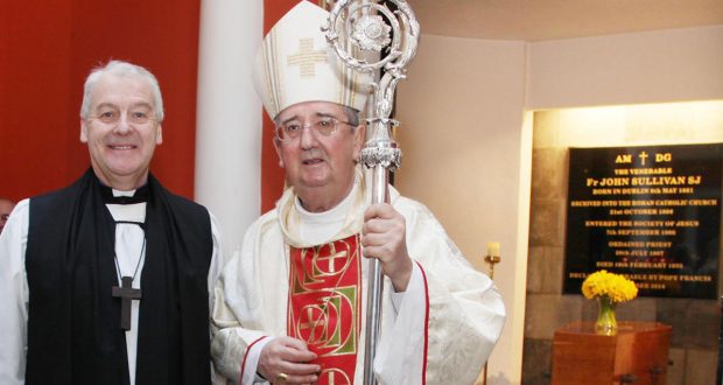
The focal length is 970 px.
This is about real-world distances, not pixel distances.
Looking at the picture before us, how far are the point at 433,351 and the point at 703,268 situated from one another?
6.33 meters

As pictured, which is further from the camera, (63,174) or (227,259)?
(63,174)

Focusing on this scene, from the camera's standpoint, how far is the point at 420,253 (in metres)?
2.81

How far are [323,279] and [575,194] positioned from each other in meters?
6.26

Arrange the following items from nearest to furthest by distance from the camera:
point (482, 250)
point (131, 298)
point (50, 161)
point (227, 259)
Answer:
point (131, 298)
point (227, 259)
point (50, 161)
point (482, 250)

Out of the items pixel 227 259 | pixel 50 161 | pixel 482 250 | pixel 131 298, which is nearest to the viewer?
pixel 131 298

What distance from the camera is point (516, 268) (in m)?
8.51

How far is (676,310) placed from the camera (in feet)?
27.4

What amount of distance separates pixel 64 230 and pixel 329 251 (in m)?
0.78

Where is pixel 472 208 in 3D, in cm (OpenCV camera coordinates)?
(99, 14, 862)

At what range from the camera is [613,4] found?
7480 mm

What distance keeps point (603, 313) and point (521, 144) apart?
2.06m

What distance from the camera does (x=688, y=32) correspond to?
8.10 m

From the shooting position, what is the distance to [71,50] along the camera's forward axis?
163 inches

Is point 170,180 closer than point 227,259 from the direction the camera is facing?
No

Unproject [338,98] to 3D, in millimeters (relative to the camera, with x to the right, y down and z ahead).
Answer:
(-68, -281, 2889)

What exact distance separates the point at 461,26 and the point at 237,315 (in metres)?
5.80

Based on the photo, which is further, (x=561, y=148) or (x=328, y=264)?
(x=561, y=148)

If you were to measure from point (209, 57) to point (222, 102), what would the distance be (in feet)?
0.66

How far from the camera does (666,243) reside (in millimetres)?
8430

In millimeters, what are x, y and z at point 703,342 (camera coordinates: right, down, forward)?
(2922, 1279, 8250)

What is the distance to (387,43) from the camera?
2.22m

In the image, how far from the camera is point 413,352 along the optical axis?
8.27ft
